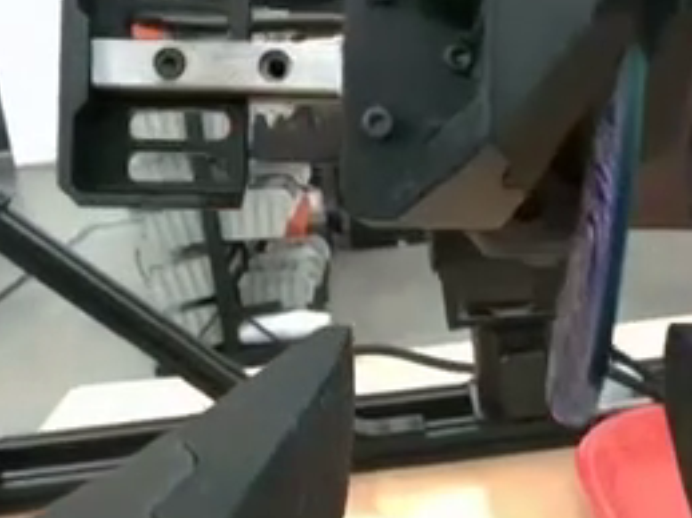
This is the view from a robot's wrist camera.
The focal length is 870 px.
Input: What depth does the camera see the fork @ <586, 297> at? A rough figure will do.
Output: ~5 inches
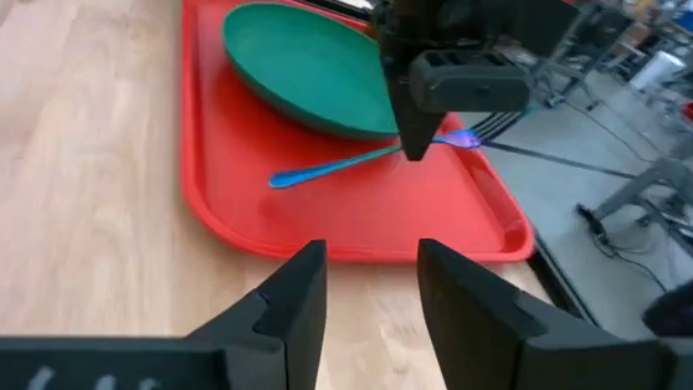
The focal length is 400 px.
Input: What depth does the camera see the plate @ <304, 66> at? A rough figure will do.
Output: ~19 inches
